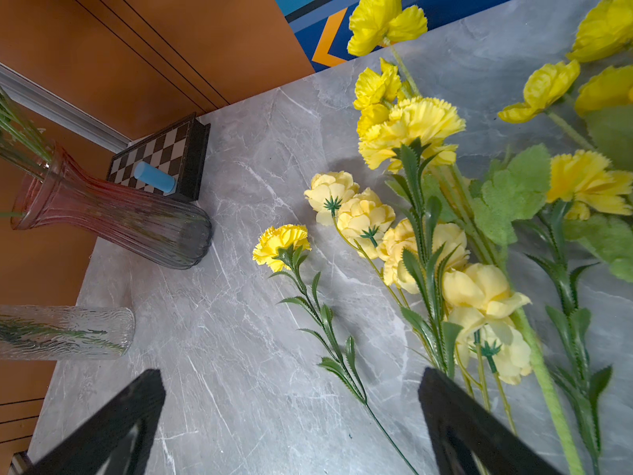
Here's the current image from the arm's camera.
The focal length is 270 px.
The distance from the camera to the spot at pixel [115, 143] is 68.8 cm.
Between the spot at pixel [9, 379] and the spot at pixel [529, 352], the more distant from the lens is the spot at pixel [9, 379].
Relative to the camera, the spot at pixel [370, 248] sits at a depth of 28.3 cm.
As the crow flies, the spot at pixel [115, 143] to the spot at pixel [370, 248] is 78.2 cm.
